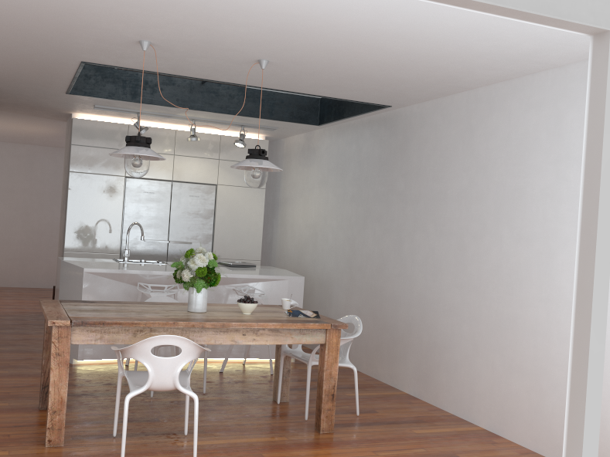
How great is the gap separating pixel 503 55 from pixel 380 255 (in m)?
2.57

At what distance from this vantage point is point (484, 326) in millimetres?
5053

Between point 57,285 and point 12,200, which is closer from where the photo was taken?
point 57,285

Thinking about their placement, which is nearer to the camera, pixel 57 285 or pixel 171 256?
pixel 57 285

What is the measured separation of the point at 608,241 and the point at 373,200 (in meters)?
3.77

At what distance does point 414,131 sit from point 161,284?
8.76 ft

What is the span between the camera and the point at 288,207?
860cm

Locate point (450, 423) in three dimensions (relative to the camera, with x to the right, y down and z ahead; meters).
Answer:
(1.06, 1.42, 5.05)

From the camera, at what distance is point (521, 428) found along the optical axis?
15.2 ft

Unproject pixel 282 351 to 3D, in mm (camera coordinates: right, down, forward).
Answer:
(-171, 933, 5187)

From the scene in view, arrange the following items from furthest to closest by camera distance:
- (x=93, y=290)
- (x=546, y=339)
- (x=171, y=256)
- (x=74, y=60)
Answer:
(x=171, y=256) > (x=93, y=290) > (x=74, y=60) > (x=546, y=339)

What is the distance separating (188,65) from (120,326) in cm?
211

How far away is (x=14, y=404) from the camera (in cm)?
465

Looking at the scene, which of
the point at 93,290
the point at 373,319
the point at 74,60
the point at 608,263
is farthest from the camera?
the point at 373,319

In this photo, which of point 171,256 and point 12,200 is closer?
point 171,256

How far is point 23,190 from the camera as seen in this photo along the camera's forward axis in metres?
11.7

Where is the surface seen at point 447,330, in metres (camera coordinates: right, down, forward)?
(1.12, 0.81, 5.45)

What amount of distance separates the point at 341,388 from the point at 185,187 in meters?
3.48

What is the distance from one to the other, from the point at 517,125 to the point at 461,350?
5.66 feet

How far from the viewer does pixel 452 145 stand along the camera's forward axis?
218 inches

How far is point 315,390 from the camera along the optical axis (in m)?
5.77

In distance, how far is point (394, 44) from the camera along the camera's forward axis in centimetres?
421

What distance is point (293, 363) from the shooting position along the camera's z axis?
685cm
